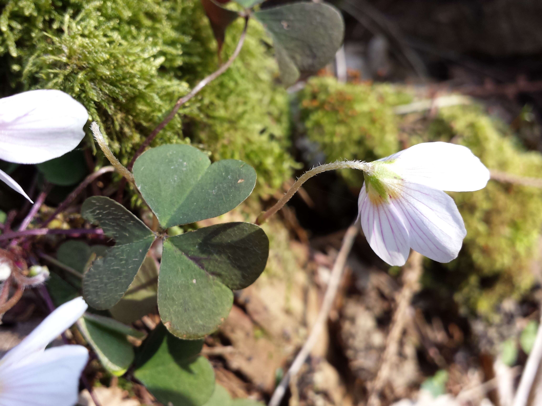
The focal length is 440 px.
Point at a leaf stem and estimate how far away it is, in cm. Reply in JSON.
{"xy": [191, 95], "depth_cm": 7.4}
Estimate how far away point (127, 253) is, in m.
0.060
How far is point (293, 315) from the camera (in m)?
0.102
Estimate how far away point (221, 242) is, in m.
0.060
